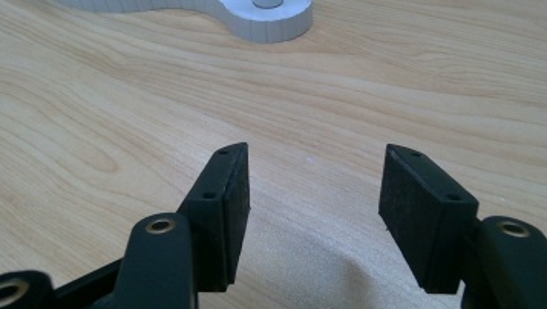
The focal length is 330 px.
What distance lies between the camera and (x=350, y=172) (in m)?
0.145

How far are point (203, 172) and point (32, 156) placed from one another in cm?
11.7

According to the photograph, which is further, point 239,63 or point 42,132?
point 239,63

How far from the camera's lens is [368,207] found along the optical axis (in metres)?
0.134

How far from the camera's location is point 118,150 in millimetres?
157

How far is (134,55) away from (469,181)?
195 mm

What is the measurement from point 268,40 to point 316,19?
44 mm

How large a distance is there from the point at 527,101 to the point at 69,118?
0.239 metres

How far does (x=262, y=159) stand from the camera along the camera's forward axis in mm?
151

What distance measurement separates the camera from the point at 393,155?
0.092 meters

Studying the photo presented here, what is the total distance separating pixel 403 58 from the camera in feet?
0.648

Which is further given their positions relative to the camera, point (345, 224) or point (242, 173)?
point (345, 224)

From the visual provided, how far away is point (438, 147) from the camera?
152 millimetres

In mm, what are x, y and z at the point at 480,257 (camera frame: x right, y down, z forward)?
(41, 20, 63)

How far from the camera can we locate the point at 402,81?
7.24 inches

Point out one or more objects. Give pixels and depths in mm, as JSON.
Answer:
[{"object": "white stand", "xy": [267, 22], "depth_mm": 202}]

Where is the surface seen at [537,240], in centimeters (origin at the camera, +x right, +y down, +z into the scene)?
(5.0, 1.6, 6.0)

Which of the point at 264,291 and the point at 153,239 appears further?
the point at 264,291
